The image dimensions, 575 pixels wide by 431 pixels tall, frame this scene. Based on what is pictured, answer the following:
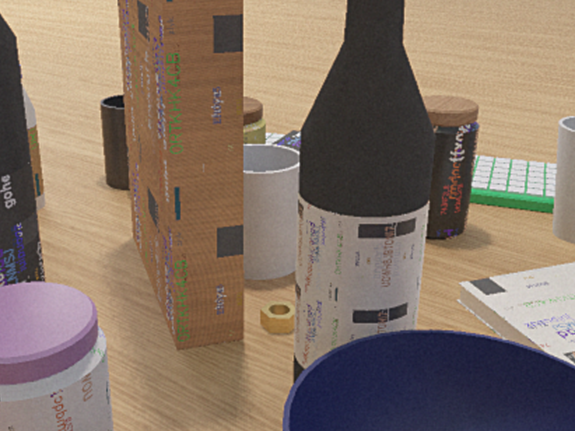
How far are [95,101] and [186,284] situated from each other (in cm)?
76.4

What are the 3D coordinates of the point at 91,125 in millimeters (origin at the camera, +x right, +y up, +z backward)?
(-292, 134, -1082)

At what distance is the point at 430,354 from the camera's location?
1.441 ft

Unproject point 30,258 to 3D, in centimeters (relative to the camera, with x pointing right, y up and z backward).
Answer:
(-16.8, -2.8, -47.2)

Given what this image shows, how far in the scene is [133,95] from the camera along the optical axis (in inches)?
23.99

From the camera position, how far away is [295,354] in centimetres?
47.3

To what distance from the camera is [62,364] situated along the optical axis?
339mm

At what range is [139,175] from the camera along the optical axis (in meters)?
0.632

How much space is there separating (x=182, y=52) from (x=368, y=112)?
13.9 cm

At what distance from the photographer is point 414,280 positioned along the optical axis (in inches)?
17.20

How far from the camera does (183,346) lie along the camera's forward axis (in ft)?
1.792

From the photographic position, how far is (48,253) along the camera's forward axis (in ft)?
2.256
